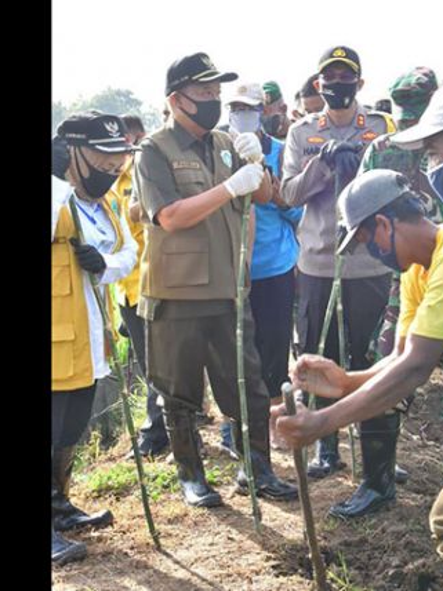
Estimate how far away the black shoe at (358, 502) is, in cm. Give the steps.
Edges: (333, 517), (393, 485)
Real size across the view ≈ 39.0 cm
Size in the image = sqrt((393 - 333)^2 + (517 - 485)^2) = 68 px
Focal length ≈ 940 px
Depth = focal length * real size / size in the image = 940 * 39.0 / 68 = 539.1 cm
